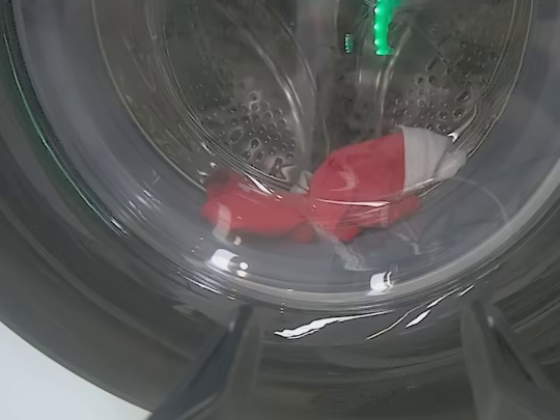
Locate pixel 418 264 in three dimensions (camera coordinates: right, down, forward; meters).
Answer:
(0.097, 0.039, 0.344)

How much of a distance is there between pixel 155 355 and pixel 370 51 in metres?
0.249

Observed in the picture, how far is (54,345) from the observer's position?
1.128ft

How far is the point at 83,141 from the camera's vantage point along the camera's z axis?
1.098 ft

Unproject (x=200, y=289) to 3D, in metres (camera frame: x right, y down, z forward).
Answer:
(-0.053, 0.056, 0.355)

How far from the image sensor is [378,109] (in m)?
0.374

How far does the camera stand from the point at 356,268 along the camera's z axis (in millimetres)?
361

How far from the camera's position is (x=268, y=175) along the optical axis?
0.401 meters

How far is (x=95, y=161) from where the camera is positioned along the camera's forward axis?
0.341m

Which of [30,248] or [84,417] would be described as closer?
[30,248]

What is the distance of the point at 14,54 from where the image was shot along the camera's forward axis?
30.2 centimetres

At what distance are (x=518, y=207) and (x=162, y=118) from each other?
0.245m

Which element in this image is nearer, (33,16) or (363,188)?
(33,16)

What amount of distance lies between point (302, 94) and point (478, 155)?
134mm

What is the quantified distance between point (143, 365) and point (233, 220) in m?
0.117

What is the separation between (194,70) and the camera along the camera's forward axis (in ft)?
1.205

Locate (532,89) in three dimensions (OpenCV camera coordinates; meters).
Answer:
(0.158, -0.076, 0.307)

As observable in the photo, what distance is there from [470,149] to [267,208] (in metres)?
0.158

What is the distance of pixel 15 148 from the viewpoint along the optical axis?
1.023 ft

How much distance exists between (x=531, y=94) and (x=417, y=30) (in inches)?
3.41
